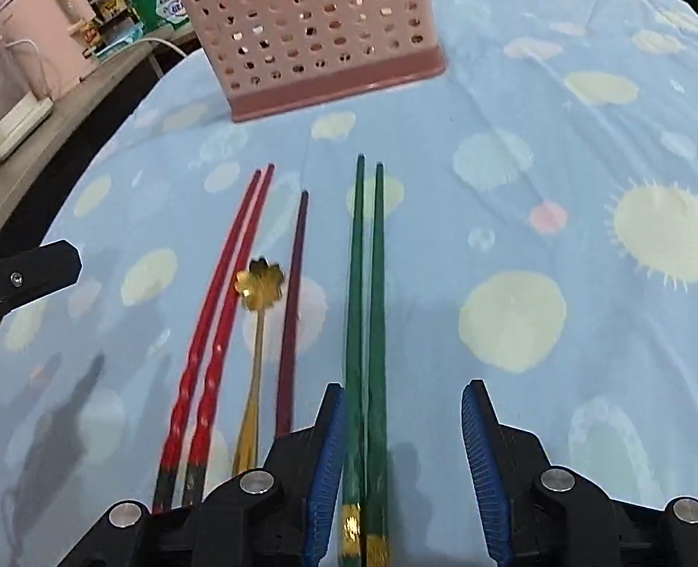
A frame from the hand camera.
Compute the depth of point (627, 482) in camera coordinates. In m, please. 0.121 metres
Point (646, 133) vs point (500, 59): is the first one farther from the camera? No
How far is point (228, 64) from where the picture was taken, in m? 0.318 metres
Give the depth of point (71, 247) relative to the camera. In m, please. 0.162 metres
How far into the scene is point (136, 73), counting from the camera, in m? 0.650 metres
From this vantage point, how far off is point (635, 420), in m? 0.133 metres
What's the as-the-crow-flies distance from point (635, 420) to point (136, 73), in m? 0.818 metres
